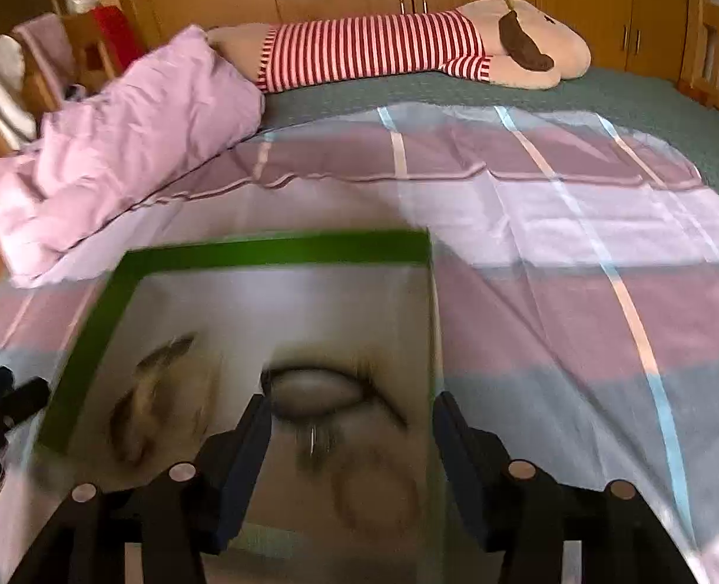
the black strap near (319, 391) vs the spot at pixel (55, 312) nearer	the black strap near (319, 391)
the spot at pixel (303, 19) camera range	0.830 metres
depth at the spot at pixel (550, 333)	0.263 metres
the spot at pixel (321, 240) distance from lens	0.267 metres
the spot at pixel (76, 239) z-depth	0.449 metres
